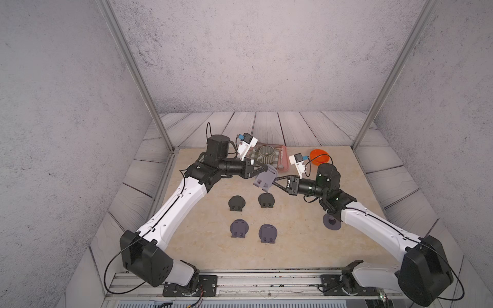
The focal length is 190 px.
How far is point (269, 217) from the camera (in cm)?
93.3
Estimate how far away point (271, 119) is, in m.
1.123
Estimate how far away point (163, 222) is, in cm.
44.1
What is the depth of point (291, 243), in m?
0.854
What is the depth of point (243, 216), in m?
0.943
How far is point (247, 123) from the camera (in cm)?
113.8
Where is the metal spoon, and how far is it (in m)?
(280, 167), 1.109 m
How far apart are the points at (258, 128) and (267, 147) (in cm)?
12.7
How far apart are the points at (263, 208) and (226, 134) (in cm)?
51.0
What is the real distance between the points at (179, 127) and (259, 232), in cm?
75.7
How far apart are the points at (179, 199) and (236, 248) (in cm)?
47.9
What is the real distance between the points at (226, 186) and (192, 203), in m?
0.548
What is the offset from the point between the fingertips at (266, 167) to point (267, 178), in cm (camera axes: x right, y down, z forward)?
0.4, 4.0, 1.3
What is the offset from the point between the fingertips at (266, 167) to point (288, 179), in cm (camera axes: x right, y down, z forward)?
7.5, 4.3, -0.5
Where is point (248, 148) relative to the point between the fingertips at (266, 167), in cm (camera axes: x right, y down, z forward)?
-6.5, -6.2, -5.3
